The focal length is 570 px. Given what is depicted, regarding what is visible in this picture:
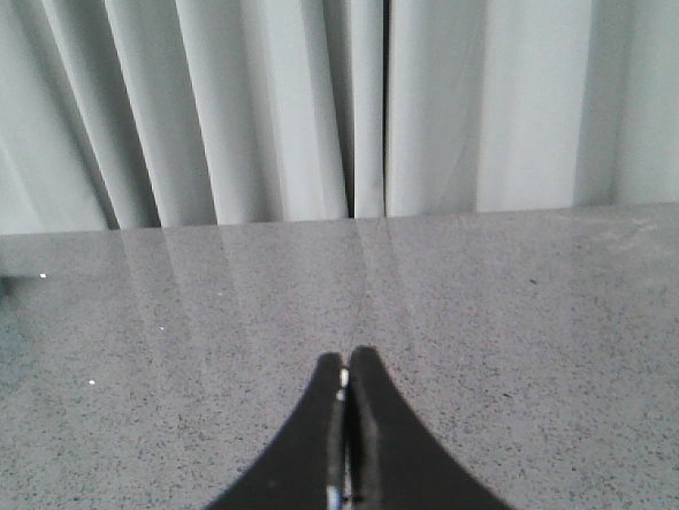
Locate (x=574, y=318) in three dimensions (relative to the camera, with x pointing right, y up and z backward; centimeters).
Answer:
(20.5, -5.5, -49.7)

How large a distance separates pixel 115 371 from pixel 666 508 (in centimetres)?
42.2

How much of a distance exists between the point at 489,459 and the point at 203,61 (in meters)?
0.57

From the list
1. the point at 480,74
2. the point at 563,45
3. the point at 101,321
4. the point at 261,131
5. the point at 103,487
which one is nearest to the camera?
the point at 103,487

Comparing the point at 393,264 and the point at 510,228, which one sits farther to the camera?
the point at 510,228

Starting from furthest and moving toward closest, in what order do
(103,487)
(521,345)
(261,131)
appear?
(261,131) → (521,345) → (103,487)

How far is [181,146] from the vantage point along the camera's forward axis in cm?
79.9

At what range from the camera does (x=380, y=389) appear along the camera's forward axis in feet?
0.31

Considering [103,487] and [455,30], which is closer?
[103,487]

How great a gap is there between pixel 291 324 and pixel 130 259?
292 millimetres

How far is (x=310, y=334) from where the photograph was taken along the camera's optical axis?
0.52 m

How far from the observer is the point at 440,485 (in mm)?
69

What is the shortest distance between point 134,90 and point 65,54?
3.57 inches

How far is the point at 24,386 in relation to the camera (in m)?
0.50

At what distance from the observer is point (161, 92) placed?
762 millimetres

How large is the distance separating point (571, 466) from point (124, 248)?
608 mm

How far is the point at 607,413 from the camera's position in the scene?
390 millimetres

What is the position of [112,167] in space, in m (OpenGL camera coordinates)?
(-0.319, 0.123, -0.799)

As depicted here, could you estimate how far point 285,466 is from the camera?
7.4cm

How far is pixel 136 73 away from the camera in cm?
73.6

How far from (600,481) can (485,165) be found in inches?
18.39

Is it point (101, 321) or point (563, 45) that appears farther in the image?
point (563, 45)

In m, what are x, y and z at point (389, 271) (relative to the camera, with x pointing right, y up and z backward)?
(0.054, -0.017, -0.616)
